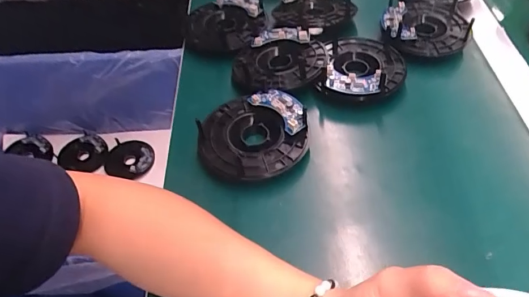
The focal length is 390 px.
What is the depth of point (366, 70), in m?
0.396
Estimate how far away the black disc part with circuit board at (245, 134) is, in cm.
35.9
